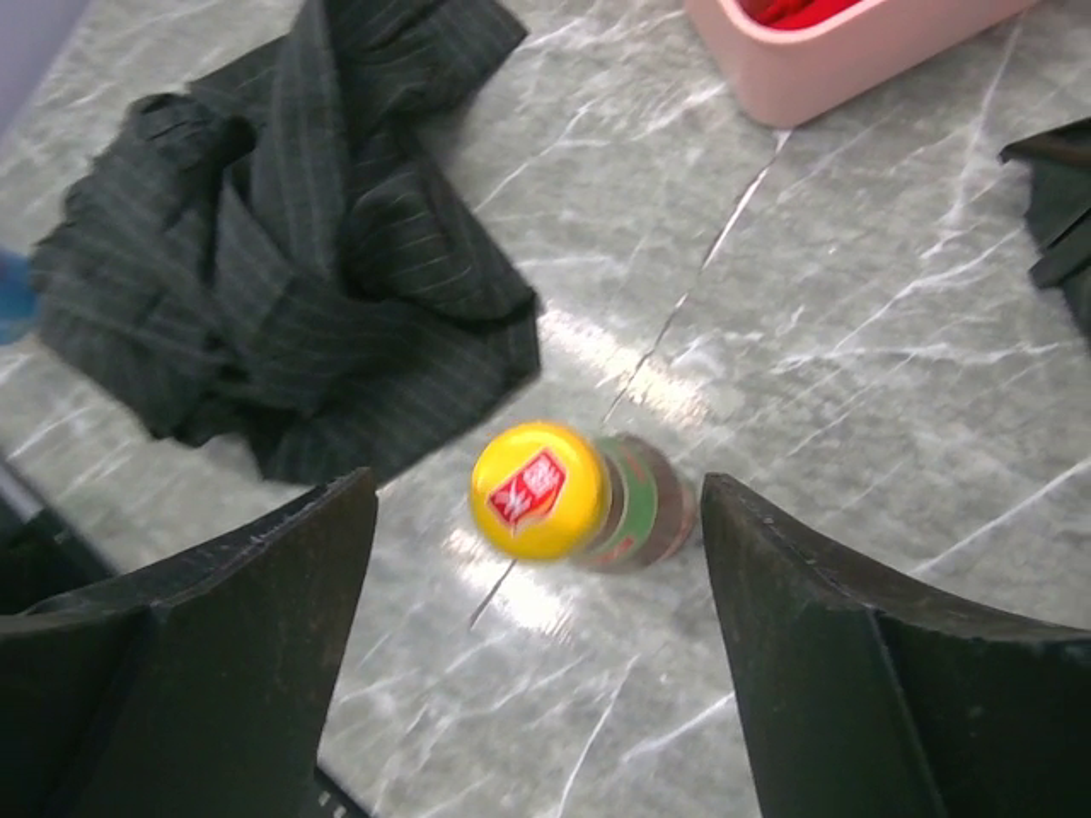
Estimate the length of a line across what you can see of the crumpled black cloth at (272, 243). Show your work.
Physical size ≈ 21.5 cm
Edge pixels: (34, 249), (491, 238)
Size in pixels = √((491 − 34)² + (249 − 238)²) = 457 px
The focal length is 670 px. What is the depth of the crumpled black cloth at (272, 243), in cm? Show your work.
Distance from the camera = focal length × physical size / size in pixels = 670 × 21.5 / 457 = 31.5 cm
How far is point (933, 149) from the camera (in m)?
0.329
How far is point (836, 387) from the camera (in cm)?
32.1
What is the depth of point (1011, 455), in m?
0.298
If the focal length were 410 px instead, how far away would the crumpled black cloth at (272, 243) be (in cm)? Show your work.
Distance from the camera = focal length × physical size / size in pixels = 410 × 21.5 / 457 = 19.3 cm
